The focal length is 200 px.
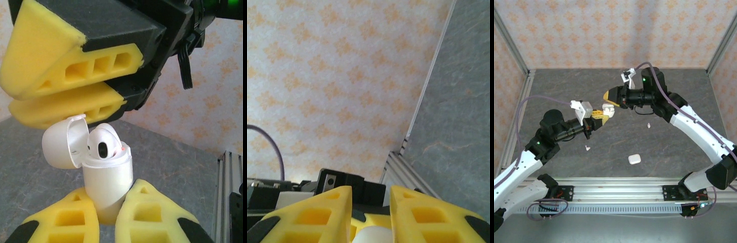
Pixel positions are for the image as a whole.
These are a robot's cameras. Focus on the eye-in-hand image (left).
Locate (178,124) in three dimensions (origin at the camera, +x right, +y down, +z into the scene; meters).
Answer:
(0.217, 0.011, 0.776)

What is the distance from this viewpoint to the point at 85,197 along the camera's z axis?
0.076 m

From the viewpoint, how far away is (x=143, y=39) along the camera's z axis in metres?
0.088

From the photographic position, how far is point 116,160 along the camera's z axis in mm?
75

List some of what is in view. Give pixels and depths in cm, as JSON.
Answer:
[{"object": "white earbud", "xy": [104, 143], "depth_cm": 7.6}]

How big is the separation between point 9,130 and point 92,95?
2.058 feet

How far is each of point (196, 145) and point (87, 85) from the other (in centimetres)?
73.6

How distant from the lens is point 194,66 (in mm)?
675

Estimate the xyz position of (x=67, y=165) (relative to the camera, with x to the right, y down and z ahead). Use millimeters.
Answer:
(-21, 18, 78)

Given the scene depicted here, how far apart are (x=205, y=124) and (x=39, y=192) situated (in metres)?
0.589

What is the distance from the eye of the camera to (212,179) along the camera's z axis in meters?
0.599

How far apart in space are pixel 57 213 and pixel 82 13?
7.5 cm

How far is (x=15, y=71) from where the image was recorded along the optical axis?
0.076m

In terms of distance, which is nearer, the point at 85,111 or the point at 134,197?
the point at 134,197

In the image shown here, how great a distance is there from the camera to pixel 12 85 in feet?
0.252

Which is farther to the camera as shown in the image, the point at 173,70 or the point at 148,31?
the point at 173,70

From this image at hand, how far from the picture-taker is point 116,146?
80 mm

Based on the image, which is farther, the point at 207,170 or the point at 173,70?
the point at 173,70
